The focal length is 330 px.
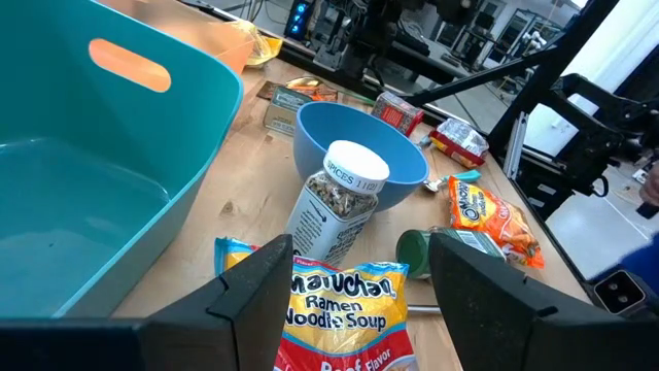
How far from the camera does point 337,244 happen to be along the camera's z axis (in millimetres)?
237

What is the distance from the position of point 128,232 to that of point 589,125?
868 millimetres

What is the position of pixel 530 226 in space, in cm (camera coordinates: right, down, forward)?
(31.2, 5.9, 52.1)

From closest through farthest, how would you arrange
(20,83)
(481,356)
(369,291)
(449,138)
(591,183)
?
1. (481,356)
2. (369,291)
3. (20,83)
4. (449,138)
5. (591,183)

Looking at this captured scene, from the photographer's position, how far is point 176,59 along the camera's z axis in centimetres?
22.7

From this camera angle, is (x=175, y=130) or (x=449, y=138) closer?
(x=175, y=130)

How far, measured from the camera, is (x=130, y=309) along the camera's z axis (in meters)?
0.196

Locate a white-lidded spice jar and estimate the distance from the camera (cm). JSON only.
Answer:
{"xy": [335, 201], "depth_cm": 22.0}

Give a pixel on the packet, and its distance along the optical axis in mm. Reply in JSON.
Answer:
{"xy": [345, 309], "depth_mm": 191}

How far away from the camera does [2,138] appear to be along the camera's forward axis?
24.1 cm

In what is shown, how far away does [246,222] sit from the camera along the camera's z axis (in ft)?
0.951

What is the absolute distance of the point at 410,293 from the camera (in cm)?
29.9

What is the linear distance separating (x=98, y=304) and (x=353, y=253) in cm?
20.4

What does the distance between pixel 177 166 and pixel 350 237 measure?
0.144m

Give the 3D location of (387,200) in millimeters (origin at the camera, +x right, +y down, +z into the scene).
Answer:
(52, 11, 314)

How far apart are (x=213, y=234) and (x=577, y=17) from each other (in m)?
0.740

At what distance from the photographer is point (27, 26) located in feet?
0.722

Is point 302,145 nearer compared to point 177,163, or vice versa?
point 177,163

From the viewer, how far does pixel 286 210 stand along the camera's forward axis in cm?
32.2
